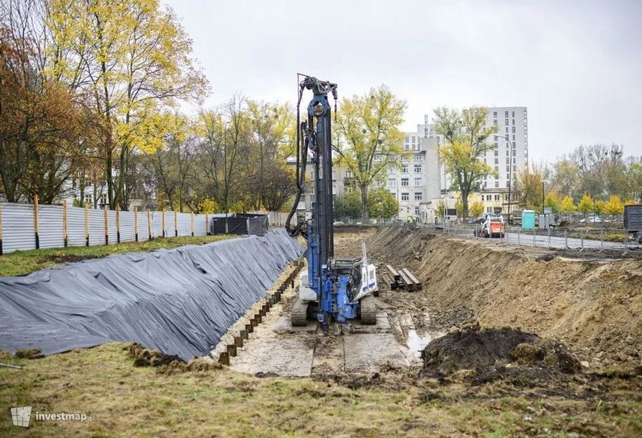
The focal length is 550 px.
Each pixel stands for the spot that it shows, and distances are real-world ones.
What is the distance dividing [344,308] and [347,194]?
214 feet

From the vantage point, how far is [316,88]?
14906 millimetres

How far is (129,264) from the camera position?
12.8 m

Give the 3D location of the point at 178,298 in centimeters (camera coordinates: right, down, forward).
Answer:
(-325, 181, 1248)

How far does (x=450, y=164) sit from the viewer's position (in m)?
61.5

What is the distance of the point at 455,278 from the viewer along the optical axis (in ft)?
69.3

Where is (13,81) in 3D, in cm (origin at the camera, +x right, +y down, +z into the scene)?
(-1008, -449, 1794)

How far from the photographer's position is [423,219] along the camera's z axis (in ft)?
250

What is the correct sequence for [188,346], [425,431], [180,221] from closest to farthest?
[425,431] < [188,346] < [180,221]

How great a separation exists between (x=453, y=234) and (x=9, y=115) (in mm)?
26085

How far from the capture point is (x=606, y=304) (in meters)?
11.0

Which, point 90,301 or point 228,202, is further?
point 228,202

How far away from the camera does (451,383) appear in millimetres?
7844

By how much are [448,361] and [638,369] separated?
302cm

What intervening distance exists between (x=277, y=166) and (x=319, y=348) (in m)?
44.9

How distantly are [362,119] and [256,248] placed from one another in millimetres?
36381

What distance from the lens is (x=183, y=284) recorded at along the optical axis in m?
14.0

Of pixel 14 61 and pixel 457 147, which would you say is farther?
pixel 457 147

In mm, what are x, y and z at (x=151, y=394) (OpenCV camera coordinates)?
(-2053, 2131, 6641)

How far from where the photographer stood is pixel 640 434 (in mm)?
5539

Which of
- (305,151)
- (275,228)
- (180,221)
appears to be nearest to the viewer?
(305,151)

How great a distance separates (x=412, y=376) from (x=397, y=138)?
54573 millimetres

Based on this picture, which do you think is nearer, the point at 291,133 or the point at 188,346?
the point at 188,346
